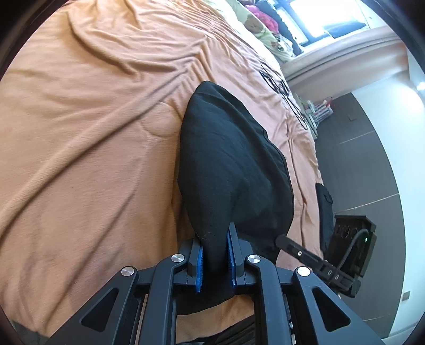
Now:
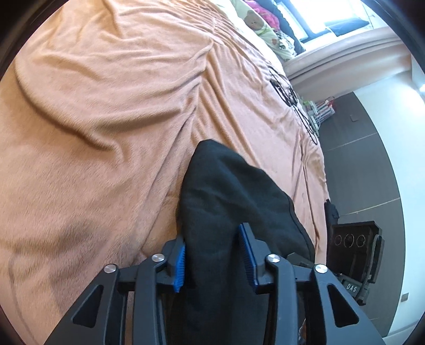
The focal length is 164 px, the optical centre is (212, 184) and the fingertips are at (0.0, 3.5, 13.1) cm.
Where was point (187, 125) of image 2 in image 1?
[179, 76]
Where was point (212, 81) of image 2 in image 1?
[203, 61]
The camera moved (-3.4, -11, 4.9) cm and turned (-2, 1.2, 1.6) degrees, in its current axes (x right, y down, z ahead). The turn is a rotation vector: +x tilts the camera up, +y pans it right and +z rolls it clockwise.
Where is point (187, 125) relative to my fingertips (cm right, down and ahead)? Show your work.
In image 1: (179, 76)
Lens distortion: too large to triangulate
Estimated depth ≈ 14.9 cm
Right of the camera ≈ -2.4 cm
Down from the camera ≈ -5.7 cm
From the fingertips = (right, down, depth) - fingertips = (-2.4, -5.7, 14.9) - (0.0, 3.5, 13.1) = (-2.4, -9.2, 1.8) cm
Between the fingers? no
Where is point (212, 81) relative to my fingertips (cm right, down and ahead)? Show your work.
In image 1: (203, 61)
Lens distortion: too large to triangulate
Estimated depth ≈ 20.5 cm
Right of the camera ≈ 0.0 cm
Down from the camera ≈ -14.9 cm
From the fingertips = (right, down, depth) - fingertips = (0.0, -14.9, 20.5) - (0.0, 3.5, 13.1) = (0.0, -18.4, 7.4) cm
Between the fingers? no
